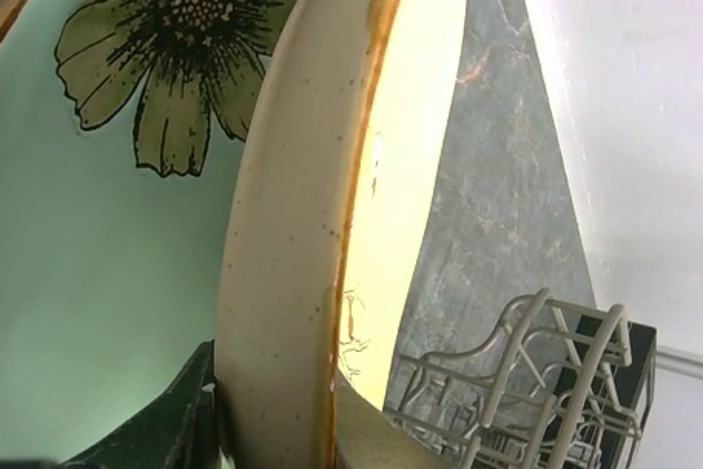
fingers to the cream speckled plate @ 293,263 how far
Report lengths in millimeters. My estimate: 60mm.
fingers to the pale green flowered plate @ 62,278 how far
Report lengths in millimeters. My estimate: 55mm.
